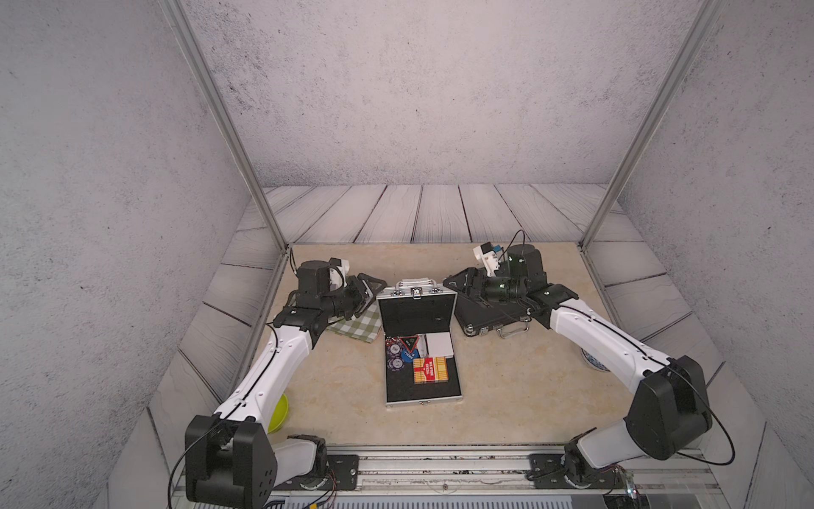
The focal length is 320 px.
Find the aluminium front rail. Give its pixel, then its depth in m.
(434, 474), 0.757 m
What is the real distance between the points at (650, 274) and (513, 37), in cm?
74.3
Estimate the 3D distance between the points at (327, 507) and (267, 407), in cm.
42.2
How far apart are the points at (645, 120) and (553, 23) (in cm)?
38.9
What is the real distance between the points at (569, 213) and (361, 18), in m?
0.894
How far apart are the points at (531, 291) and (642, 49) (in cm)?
68.2
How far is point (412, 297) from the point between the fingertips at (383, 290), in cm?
7.7
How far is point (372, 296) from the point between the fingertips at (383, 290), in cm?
9.3
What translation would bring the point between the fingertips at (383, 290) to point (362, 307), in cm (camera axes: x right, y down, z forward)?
-3.8, 3.1, -8.2
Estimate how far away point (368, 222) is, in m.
1.190
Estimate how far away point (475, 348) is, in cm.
95.6
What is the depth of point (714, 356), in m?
0.734
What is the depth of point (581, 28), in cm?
75.2
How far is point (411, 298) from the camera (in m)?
0.791
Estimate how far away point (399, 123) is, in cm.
92.3
